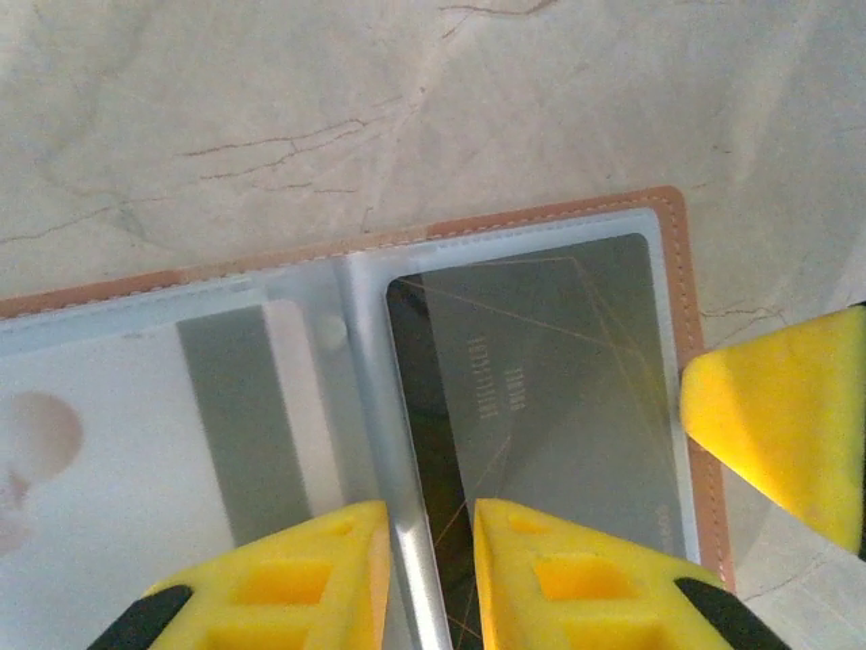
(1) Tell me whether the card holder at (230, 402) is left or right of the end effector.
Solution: Left.
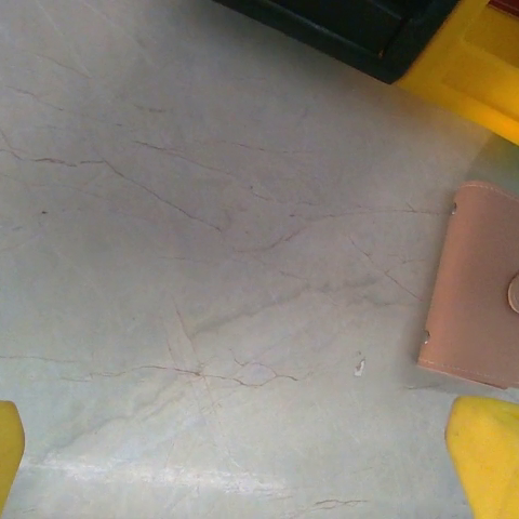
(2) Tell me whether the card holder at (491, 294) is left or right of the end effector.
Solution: Right.
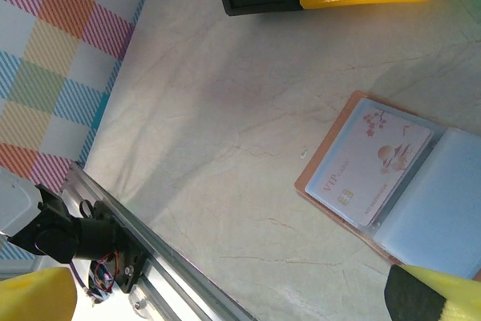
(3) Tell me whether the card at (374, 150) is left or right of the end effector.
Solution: Right.
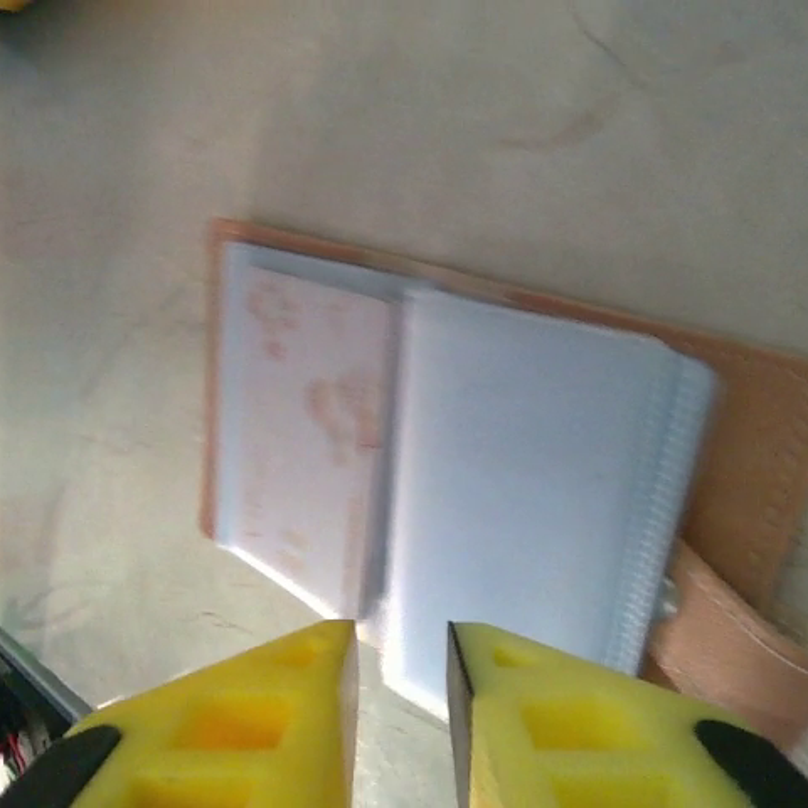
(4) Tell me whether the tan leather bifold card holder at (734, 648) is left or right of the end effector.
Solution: Right.
